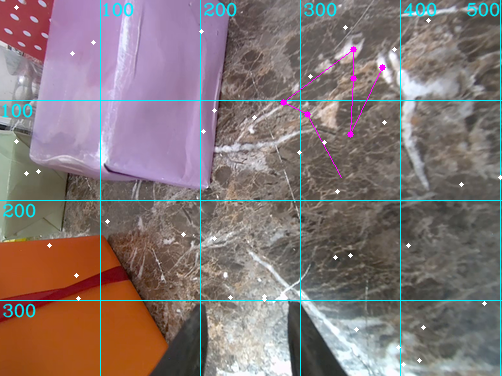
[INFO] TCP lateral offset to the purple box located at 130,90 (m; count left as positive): 0.064
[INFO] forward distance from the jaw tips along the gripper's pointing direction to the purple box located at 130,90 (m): 0.064
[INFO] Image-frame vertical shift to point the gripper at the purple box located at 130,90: up
